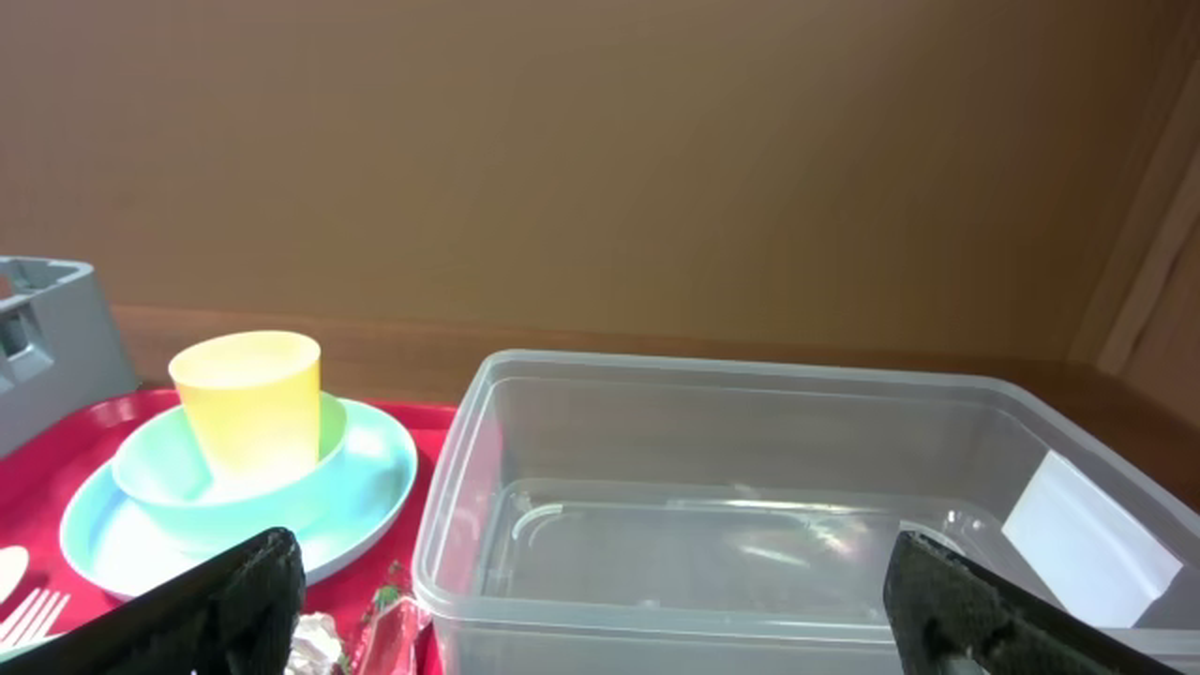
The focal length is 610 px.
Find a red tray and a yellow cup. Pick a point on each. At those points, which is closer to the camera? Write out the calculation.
Red tray: pixel (57, 460), depth ≈ 38.4 cm
Yellow cup: pixel (248, 374), depth ≈ 32.8 cm
Comparison: 32.8 < 38.4
Closer: yellow cup
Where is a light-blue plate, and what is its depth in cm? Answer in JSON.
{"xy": [119, 552], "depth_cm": 31.4}
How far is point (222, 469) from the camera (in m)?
0.338
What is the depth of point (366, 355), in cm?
55.2
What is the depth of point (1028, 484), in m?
0.332
